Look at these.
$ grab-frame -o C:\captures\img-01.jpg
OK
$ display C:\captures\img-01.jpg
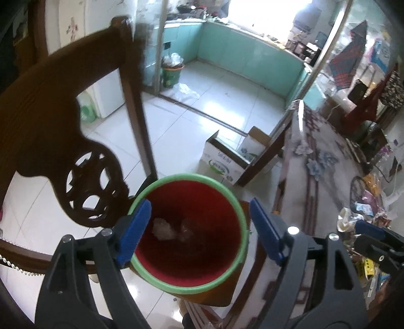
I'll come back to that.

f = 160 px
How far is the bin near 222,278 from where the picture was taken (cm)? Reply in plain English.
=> It's roughly 22.0 centimetres from the lens.
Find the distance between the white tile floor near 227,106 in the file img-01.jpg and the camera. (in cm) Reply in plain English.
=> It's 165.9 centimetres away.
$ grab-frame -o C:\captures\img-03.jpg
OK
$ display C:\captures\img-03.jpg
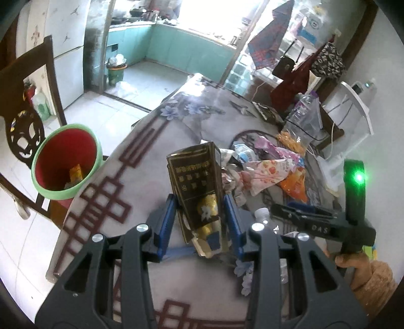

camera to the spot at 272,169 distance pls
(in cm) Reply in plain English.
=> I'd say 36.4 centimetres.
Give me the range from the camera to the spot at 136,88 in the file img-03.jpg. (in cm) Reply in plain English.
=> The depth is 170.0 centimetres.
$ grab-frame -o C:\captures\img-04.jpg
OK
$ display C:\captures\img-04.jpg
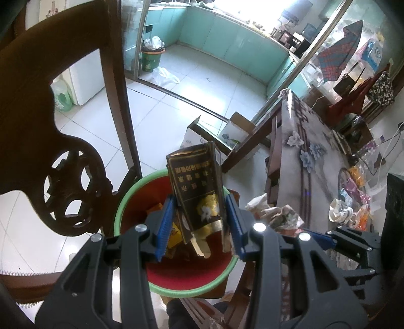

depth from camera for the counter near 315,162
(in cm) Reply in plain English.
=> It's 35.8 centimetres away.
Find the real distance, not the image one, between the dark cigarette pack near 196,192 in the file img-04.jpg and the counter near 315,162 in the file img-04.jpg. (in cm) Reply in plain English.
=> The distance is about 41.4 centimetres.
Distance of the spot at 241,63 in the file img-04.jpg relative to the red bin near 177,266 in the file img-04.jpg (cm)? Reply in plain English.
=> It's about 262.4 centimetres.
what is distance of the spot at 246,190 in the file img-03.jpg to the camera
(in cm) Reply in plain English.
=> 36.2 centimetres, roughly.
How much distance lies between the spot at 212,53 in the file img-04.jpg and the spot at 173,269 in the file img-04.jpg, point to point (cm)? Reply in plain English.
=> About 268.8 centimetres, straight-line.
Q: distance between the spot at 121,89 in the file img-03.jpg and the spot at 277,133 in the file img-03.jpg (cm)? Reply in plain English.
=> I get 173.6 centimetres.
